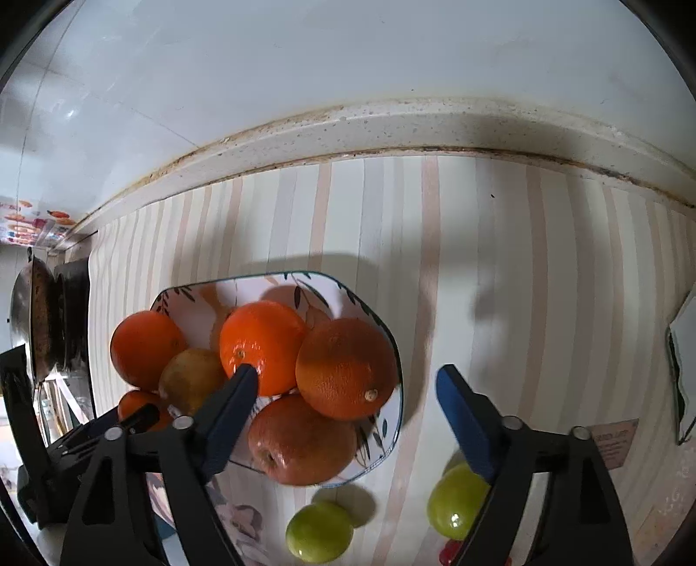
Input: Work out which of the speckled stone backsplash ledge at x=391, y=126 and the white leaf-patterned plate at x=195, y=296 is closer to the camera.
Output: The speckled stone backsplash ledge.
Input: Work out which of the red apple at x=300, y=439 and pixel x=335, y=122 is closer to the camera.
Output: The red apple at x=300, y=439.
Input: Work out which of pixel x=195, y=409 and pixel x=375, y=348 is closer to the camera.
Output: Pixel x=375, y=348.
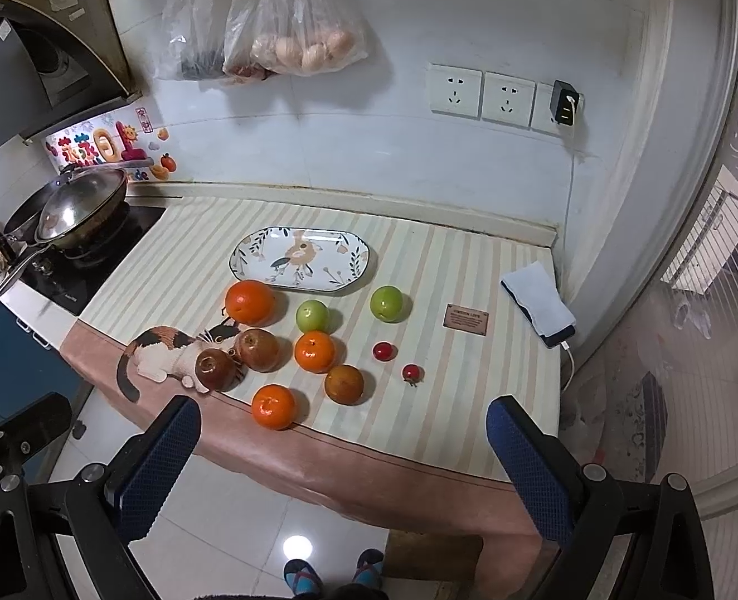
Input: Work out which of the striped cloth at x=434, y=255 and the dark orange-brown fruit at x=344, y=383 is closer to the camera.
Output: The dark orange-brown fruit.
Input: Work out which of the folded cloth at x=540, y=305 and the oval plate at x=299, y=258 is closer to the camera.
Output: The folded cloth.
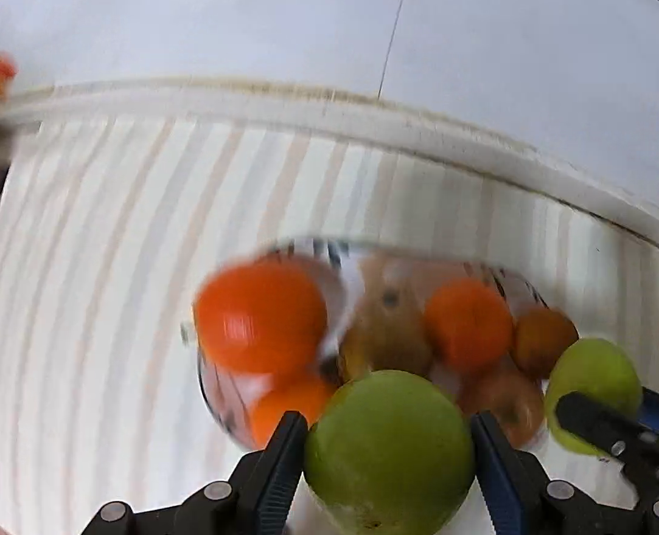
Input: Work out which of the striped tablecloth at x=98, y=285 and the white tiled wall at x=384, y=17 is closer to the camera.
Output: The white tiled wall.
Input: Work out which of the green apple at x=390, y=455 and pixel x=576, y=256 is closer to the camera.
Output: The green apple at x=390, y=455.
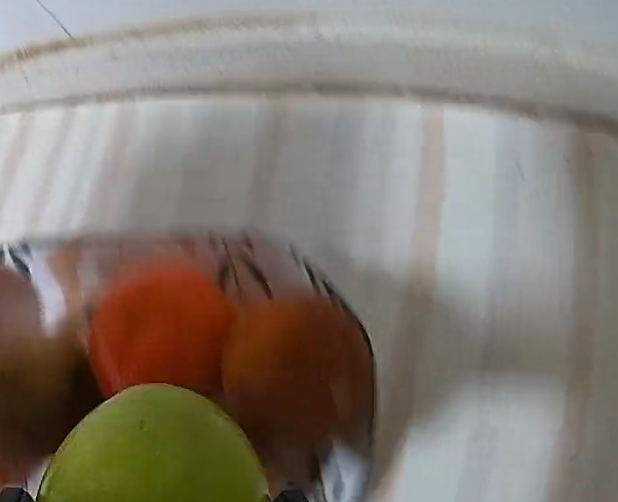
Input: Work out which of pixel x=74, y=378 and pixel x=201, y=142 is closer to the camera.
Output: Pixel x=74, y=378.
Input: Work out which of pixel x=301, y=417 and pixel x=569, y=407 is closer to the camera.
Output: Pixel x=301, y=417.
